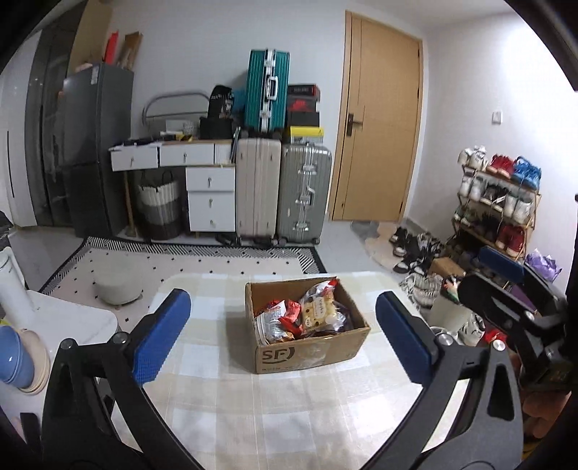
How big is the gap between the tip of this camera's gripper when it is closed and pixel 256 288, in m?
0.353

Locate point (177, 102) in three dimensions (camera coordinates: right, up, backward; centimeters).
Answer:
(-106.9, 128.4, -178.0)

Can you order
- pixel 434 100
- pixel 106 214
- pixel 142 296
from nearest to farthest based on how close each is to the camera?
1. pixel 142 296
2. pixel 106 214
3. pixel 434 100

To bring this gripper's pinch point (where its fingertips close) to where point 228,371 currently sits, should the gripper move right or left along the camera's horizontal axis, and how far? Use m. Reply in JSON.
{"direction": "left", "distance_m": 0.104}

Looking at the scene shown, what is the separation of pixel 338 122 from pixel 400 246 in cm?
150.4

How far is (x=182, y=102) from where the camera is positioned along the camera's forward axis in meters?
1.792

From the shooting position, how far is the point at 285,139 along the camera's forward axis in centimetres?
175.5

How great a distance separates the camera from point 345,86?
6.706 feet

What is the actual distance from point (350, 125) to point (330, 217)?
3.744ft

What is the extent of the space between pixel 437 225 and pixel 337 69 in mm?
2162

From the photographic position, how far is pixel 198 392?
0.963 feet

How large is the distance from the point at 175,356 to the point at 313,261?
1513 millimetres

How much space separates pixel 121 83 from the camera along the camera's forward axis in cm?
134.9

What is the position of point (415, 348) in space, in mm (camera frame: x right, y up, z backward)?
(56, -50, -71)

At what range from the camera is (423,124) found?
2339 millimetres

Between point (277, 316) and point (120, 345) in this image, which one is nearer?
point (120, 345)

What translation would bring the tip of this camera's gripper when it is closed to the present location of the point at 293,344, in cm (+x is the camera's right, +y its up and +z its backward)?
(1.7, -14.9, -18.9)

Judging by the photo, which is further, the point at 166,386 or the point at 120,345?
the point at 166,386

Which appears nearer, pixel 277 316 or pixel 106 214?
pixel 277 316

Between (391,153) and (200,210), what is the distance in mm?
2338

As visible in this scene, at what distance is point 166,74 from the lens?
64.06 inches

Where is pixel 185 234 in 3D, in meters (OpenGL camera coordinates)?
(-0.942, -0.045, -2.002)

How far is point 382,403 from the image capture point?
28.1 cm

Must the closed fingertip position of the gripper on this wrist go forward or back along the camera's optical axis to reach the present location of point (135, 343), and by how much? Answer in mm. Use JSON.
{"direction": "back", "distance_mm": 65}

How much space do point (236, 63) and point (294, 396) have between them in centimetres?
248.1

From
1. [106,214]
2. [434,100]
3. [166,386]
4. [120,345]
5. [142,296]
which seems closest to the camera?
[120,345]

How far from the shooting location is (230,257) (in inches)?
68.51
